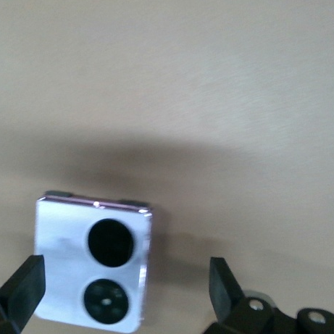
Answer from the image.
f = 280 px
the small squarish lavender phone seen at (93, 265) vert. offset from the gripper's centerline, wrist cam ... Down 1 centimeter.
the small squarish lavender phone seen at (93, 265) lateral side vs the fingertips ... Left.
